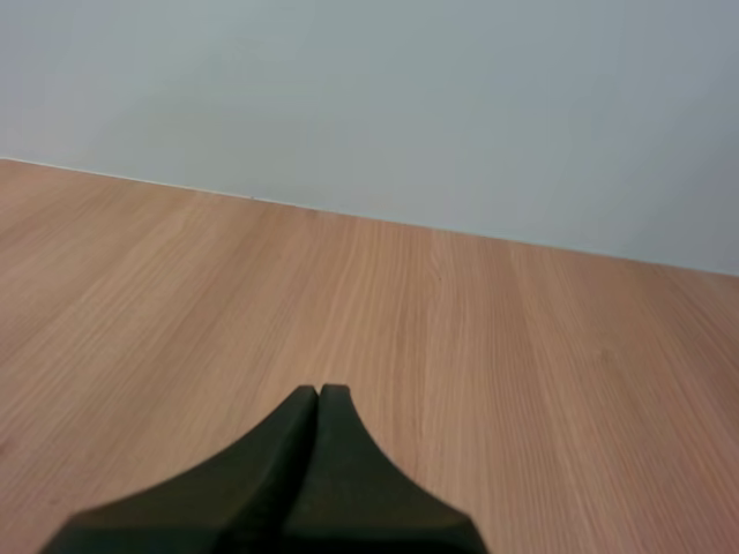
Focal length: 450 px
How far from the camera would you say the bare tabletop at (x=462, y=346) is, in mm? Roughly is fine.
The picture puts the bare tabletop at (x=462, y=346) at a depth of 343 mm.
Say which is more distant from the camera: the spot at (x=363, y=35) or the spot at (x=118, y=136).
Measured from the camera, the farther of the spot at (x=363, y=35) and the spot at (x=118, y=136) is the spot at (x=118, y=136).
which one is more distant the spot at (x=698, y=66) or the spot at (x=106, y=458)
In this photo, of the spot at (x=698, y=66) and the spot at (x=106, y=458), the more distant one is the spot at (x=698, y=66).
For this image, determine the depth of the spot at (x=583, y=292). Answer in mm. Roughly is fine.
Measured from the camera, the spot at (x=583, y=292) is 421 mm away.
So how far is the spot at (x=363, y=35) from the bare tabletop at (x=462, y=346), in mm? Roughly is fine.
The spot at (x=363, y=35) and the bare tabletop at (x=462, y=346) are 281 mm apart.
Estimate the real-world distance between the spot at (x=428, y=434) and the spot at (x=583, y=292). Answer in mm. Roughly is fine.
Measured in 3D, the distance from the spot at (x=428, y=434) to the spot at (x=583, y=292) is 236 mm.
